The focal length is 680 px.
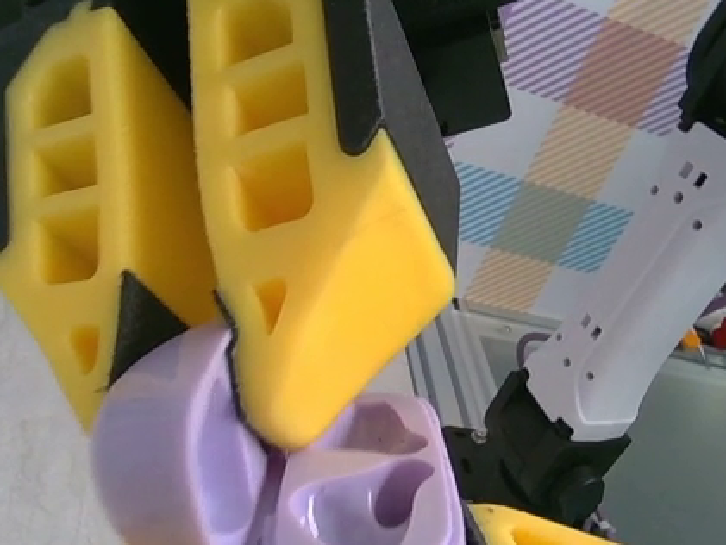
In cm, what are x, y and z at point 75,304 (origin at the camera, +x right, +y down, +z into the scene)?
(-3.7, 0.4, 8.7)

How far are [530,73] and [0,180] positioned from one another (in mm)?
620

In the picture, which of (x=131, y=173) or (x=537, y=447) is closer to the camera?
(x=131, y=173)

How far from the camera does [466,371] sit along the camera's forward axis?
26.98 inches

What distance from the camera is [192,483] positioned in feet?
0.21

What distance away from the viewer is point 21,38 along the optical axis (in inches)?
4.06

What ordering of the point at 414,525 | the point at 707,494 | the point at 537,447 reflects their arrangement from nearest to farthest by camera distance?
the point at 414,525 → the point at 537,447 → the point at 707,494

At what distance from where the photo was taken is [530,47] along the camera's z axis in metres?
0.64

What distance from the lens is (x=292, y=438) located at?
0.08m

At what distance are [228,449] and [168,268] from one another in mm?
32

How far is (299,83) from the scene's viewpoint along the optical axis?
87 mm

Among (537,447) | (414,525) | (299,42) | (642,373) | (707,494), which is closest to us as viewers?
(414,525)

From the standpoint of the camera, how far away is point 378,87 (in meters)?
0.08

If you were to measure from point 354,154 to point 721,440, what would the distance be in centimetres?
79.2

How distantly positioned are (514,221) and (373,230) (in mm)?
688

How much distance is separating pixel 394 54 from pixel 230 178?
0.03 m

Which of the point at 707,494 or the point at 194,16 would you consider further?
the point at 707,494

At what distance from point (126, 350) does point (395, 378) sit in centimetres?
57.0

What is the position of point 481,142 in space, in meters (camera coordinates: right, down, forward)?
(0.121, -0.132, 0.688)

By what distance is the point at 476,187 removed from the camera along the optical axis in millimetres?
717

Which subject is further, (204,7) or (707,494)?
(707,494)

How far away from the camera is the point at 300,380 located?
79 mm

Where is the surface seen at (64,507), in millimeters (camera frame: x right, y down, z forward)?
(-190, 150, 428)
